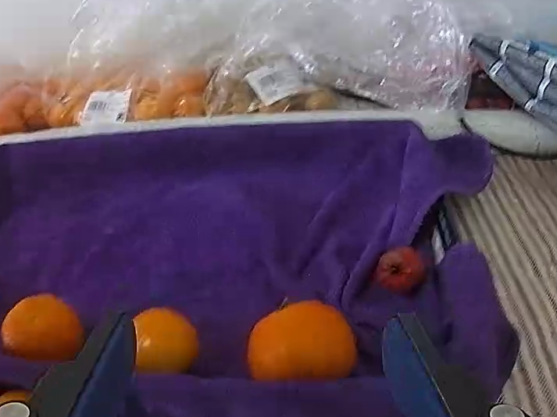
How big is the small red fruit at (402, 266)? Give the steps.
Real size ≈ 2.3 cm
Edges: (393, 292), (410, 246)
Size in the image = √((410 − 393)² + (292 − 246)²) = 49 px
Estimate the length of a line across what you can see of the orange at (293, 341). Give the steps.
Real size ≈ 4.3 cm
Edges: (246, 342), (356, 340)
Size in the image = √((356 − 246)² + (342 − 340)²) = 110 px
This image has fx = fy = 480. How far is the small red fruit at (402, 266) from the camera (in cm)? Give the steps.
Depth = focal length × real size ÷ size in the image = 480 × 2.3 ÷ 49 = 22.5 cm
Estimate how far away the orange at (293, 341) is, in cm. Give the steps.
Depth = focal length × real size ÷ size in the image = 480 × 4.3 ÷ 110 = 18.8 cm
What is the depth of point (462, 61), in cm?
31.1
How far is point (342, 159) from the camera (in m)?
0.32
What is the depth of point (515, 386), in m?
0.18
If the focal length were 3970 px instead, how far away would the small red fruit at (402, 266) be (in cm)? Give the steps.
Depth = focal length × real size ÷ size in the image = 3970 × 2.3 ÷ 49 = 186.3 cm
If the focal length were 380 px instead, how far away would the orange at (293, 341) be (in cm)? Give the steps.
Depth = focal length × real size ÷ size in the image = 380 × 4.3 ÷ 110 = 14.9 cm
